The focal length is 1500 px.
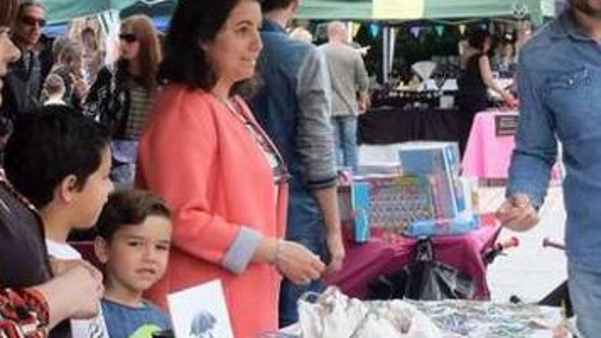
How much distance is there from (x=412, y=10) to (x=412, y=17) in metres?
0.28

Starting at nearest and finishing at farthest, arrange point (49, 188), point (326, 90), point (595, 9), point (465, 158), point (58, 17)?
point (49, 188) < point (595, 9) < point (326, 90) < point (58, 17) < point (465, 158)

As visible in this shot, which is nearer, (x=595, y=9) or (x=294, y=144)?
(x=595, y=9)

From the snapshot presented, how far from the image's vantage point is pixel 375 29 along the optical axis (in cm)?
2995

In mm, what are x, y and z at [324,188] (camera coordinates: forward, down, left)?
(5950, 77, -98)

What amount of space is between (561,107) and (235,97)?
1.04 meters

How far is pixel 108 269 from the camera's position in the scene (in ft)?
12.9

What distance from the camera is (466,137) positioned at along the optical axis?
1849 centimetres

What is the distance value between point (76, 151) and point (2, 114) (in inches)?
231

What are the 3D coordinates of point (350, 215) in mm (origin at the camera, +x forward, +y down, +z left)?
(6712, 208, -224)

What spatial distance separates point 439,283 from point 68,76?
698 cm

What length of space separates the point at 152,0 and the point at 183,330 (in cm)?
1274

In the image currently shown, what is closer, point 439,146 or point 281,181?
point 281,181

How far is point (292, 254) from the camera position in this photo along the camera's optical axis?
4.27 metres

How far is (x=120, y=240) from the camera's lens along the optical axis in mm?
3880

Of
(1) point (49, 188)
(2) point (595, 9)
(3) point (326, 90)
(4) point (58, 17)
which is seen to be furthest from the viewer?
(4) point (58, 17)

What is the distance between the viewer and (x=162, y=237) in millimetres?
3917

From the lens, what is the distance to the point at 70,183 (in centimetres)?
356

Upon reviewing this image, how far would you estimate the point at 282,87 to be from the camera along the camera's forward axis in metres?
5.94

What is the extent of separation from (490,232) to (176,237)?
3352mm

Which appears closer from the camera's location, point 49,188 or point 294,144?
point 49,188

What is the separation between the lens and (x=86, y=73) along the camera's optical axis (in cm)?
1551

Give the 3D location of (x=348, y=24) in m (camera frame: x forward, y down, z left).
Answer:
(20.16, -1.94, -0.65)
